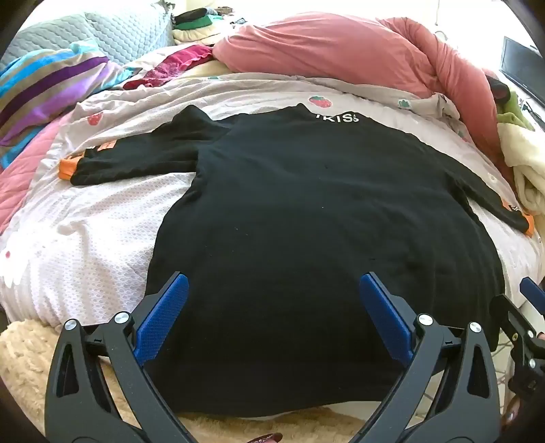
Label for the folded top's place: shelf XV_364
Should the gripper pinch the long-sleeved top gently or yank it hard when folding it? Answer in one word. Gently
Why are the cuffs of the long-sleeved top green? The cuffs are not green; they are orange.
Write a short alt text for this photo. A black long-sleeved top is spread out on a bed in front of a robot gripper.
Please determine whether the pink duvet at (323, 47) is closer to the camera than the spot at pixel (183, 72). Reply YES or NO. YES
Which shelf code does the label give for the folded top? The label gives the shelf code XV_364.
